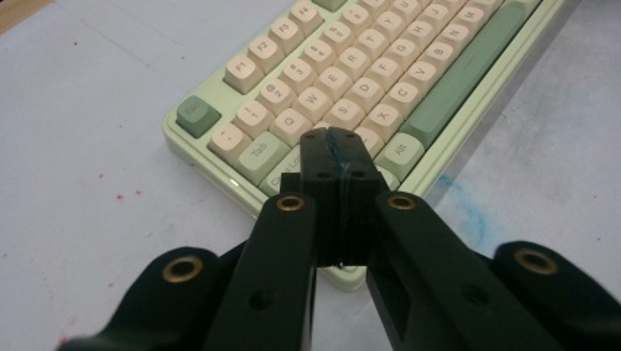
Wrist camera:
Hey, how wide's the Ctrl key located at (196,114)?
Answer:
2.0 centimetres
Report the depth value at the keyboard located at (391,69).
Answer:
18.2 centimetres
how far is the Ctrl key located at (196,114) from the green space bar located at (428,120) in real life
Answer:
12.4 centimetres
